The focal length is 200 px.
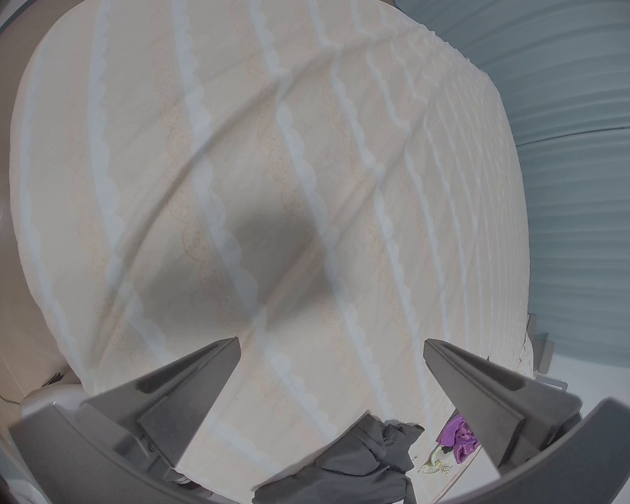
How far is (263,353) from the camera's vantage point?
0.148 metres

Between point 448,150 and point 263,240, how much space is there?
0.320 m

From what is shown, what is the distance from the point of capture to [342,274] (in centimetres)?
17.7

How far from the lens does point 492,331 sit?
16.66 inches

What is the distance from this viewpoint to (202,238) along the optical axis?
0.411ft

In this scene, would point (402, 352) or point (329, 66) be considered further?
point (402, 352)

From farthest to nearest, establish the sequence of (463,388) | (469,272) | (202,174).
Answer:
(469,272) > (202,174) > (463,388)

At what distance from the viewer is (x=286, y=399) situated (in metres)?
0.158

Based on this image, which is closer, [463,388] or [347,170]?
[463,388]

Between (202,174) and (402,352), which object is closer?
(202,174)

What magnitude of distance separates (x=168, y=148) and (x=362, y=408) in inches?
12.35

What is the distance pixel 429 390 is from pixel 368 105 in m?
0.433

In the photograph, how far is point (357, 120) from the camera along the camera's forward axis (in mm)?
177

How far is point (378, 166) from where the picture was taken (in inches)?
7.40

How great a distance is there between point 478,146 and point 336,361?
1.682ft

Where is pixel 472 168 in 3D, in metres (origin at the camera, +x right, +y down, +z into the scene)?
(0.306, -0.163, 0.306)

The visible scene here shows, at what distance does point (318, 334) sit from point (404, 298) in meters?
0.113

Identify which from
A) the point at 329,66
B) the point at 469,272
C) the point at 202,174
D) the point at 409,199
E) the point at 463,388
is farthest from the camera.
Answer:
the point at 469,272

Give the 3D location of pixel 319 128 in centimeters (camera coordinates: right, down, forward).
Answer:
(0.3, -10.9, 16.1)

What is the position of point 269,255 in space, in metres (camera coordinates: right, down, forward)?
(-0.034, 0.002, 0.147)

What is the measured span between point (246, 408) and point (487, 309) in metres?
0.523

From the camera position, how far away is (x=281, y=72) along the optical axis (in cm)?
14.1

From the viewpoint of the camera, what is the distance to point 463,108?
310 mm
